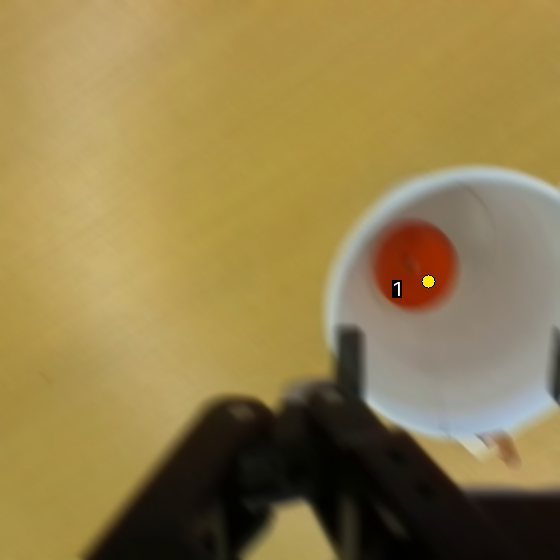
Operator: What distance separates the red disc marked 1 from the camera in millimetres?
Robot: Close to 249 mm.
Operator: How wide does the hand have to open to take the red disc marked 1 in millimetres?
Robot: roughly 37 mm
